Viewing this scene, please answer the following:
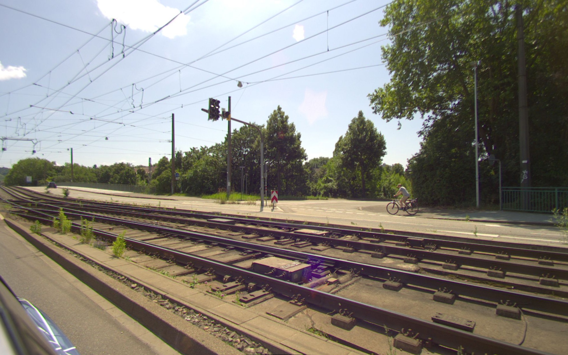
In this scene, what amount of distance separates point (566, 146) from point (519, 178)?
3.27 m

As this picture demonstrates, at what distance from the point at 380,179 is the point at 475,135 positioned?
24410mm

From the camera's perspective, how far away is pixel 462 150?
25.6 m

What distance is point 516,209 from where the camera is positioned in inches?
623

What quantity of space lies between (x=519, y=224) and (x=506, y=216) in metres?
2.36

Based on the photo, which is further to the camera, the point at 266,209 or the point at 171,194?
the point at 171,194

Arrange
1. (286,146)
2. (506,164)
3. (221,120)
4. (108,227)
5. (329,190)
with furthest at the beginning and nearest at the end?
1. (329,190)
2. (286,146)
3. (506,164)
4. (221,120)
5. (108,227)

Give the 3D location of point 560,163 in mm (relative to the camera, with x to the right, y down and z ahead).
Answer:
(15634, -711, 16442)

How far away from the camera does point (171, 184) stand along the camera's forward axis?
42.6 meters

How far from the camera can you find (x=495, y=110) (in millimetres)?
24793

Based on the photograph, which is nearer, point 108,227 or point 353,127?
point 108,227

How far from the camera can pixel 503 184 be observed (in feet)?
59.8

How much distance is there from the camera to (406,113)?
27265mm

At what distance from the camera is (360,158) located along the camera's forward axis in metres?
41.5

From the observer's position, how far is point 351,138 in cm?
4006

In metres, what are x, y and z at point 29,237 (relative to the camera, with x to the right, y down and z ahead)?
(-6.43, 1.54, 7.57)

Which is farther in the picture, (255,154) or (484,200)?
(255,154)

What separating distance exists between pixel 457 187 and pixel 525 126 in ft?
20.3

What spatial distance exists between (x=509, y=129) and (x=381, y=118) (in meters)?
10.7

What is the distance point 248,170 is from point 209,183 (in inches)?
230

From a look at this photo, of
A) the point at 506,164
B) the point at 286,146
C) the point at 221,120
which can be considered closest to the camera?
the point at 221,120

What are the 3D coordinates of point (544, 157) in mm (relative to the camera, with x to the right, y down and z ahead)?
(15379, -1066, 17152)

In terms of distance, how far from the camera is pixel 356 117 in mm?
41685
